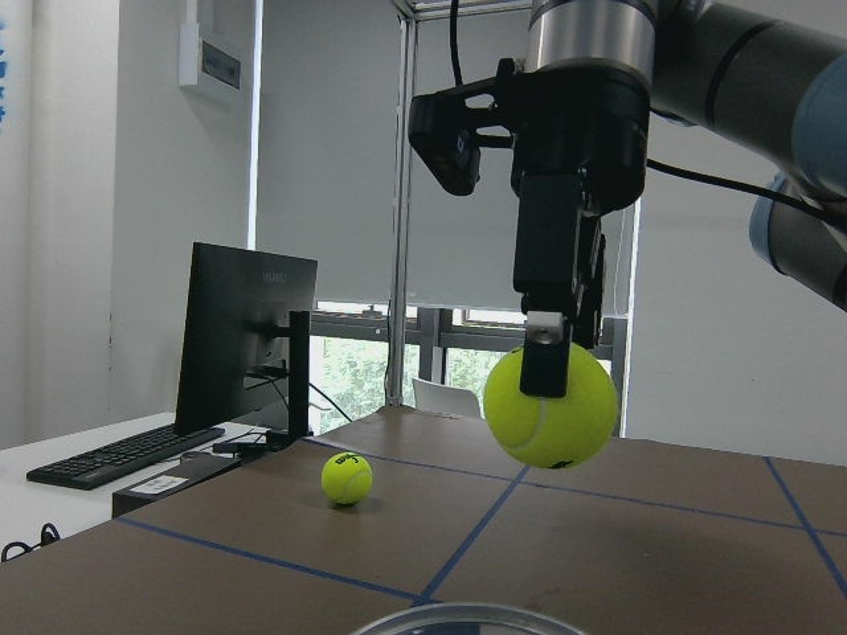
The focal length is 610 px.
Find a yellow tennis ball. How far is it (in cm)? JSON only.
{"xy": [548, 433], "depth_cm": 29.5}
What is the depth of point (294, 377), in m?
1.206
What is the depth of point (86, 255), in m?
2.113
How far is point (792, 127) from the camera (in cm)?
33.8
